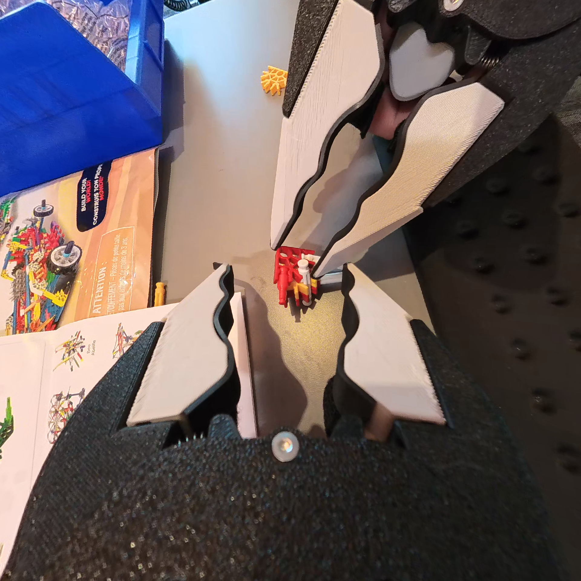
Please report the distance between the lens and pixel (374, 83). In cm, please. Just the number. 9.3
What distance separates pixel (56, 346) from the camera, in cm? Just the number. 17.1
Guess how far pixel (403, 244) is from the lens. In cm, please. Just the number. 16.0
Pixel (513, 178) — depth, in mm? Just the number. 138
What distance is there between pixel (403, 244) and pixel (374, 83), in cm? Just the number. 9.3
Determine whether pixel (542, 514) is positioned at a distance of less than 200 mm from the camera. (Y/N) Y.
